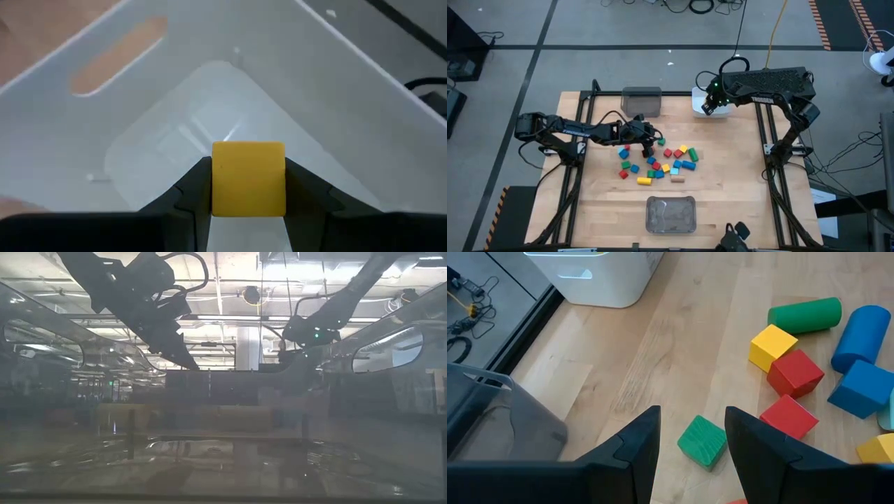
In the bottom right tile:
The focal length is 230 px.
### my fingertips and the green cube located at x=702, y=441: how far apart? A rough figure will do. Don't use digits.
seven centimetres

